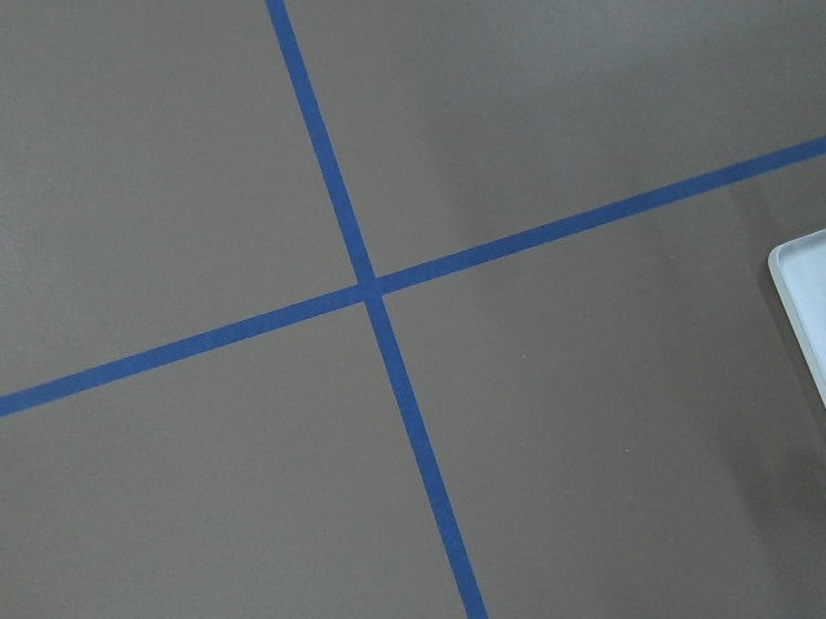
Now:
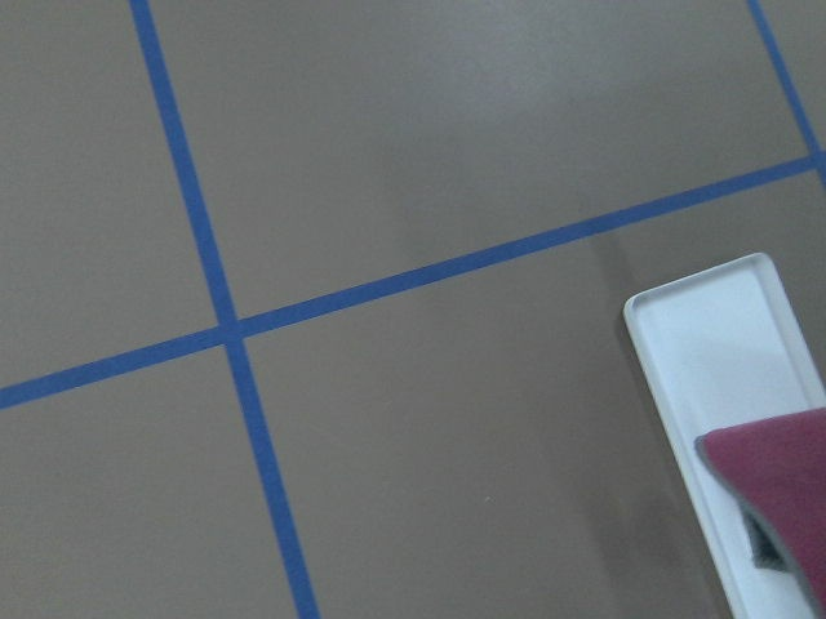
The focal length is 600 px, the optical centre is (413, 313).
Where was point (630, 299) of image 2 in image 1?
[775, 249]
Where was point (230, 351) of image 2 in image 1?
[370, 308]
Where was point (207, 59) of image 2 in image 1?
[335, 24]
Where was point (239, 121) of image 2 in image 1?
[368, 84]
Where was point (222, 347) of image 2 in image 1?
[362, 304]
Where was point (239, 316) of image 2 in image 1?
[377, 274]
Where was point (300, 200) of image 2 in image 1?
[430, 159]
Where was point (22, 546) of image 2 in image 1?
[192, 490]
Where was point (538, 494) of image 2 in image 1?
[680, 449]
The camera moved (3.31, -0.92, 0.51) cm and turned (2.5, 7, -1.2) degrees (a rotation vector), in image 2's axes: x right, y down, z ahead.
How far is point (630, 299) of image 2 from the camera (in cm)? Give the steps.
Match in image 1: (775, 249)
Lens distortion: small
Without the rotation = (775, 249) rotated by (-2.5, -7, 1.2) degrees = (681, 285)
Disparity in x = 681 - 630 = 51 px
Pixels from centre = 681 - 413 = 268 px
Depth = (focal length · move right - pixels from centre · move ahead) / disparity = (600 · 3.31 - 268 · 0.51) / 51 = (1986 - 136.68) / 51 = 1849.32 / 51 = 36.3 cm
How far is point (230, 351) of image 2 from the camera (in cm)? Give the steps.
Match in image 1: (370, 308)
Lens distortion: small
Without the rotation = (370, 308) rotated by (-2.5, -7, 1.2) degrees = (295, 333)
Disparity in x = 295 - 230 = 65 px
Pixels from centre = 295 - 413 = -118 px
Depth = (focal length · move right - pixels from centre · move ahead) / disparity = (600 · 3.31 - (-118) · 0.51) / 65 = (1986 - (-60.18)) / 65 = 2046.18 / 65 = 31.5 cm
